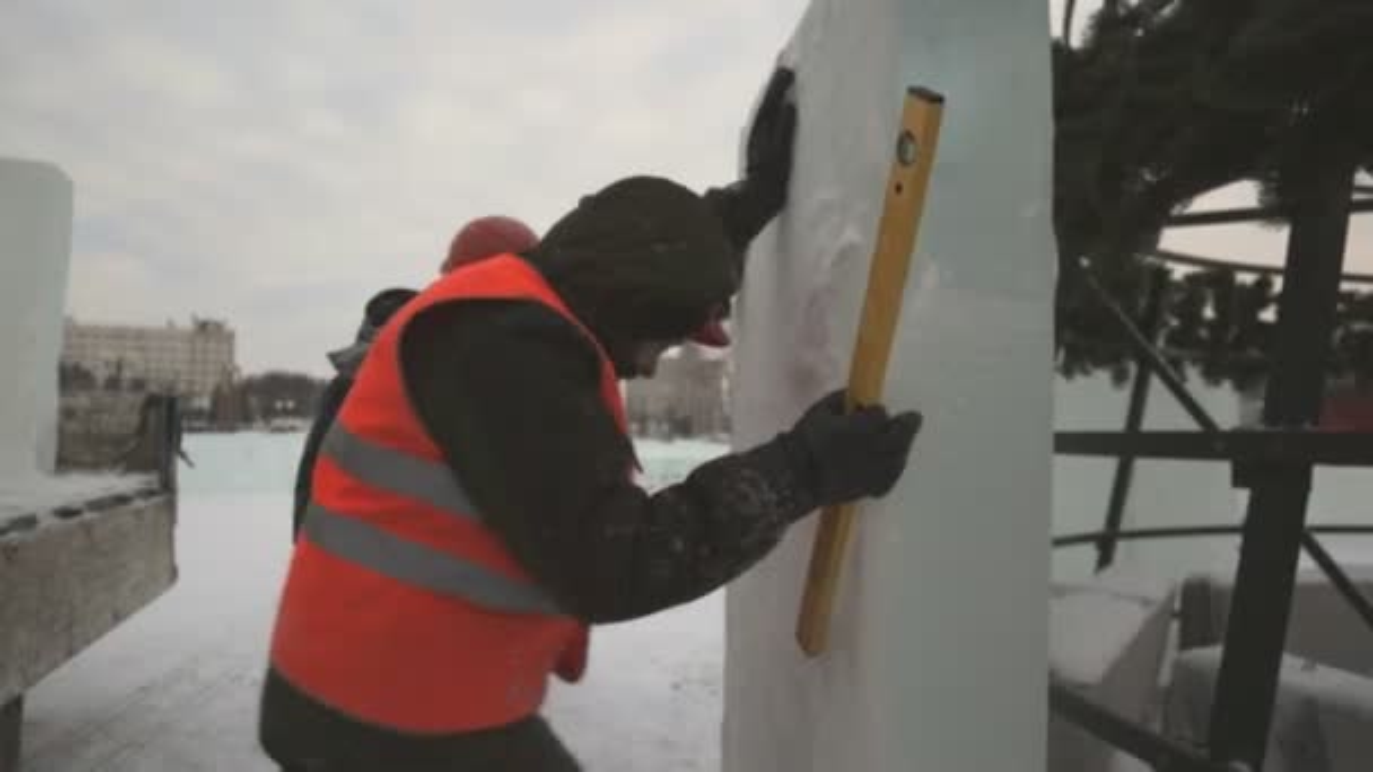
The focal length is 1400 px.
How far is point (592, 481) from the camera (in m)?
1.511
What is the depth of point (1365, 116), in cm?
197.7
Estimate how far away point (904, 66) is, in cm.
167.8
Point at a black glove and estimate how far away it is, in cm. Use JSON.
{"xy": [762, 165], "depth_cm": 225.8}
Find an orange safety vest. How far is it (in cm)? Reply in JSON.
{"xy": [421, 558], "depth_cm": 159.9}
